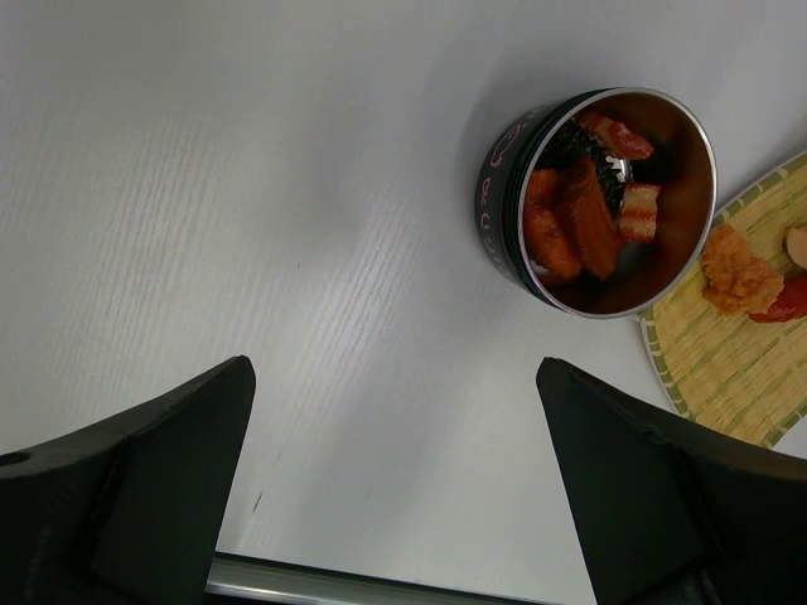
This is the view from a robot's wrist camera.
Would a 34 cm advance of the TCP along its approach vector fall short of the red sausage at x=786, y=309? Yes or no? No
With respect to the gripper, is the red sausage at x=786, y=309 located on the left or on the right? Right
